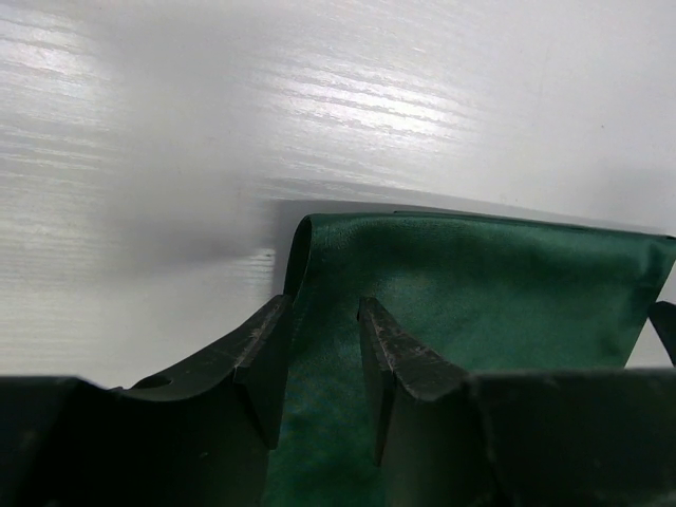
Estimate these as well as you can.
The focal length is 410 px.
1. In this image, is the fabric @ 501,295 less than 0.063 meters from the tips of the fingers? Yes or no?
No
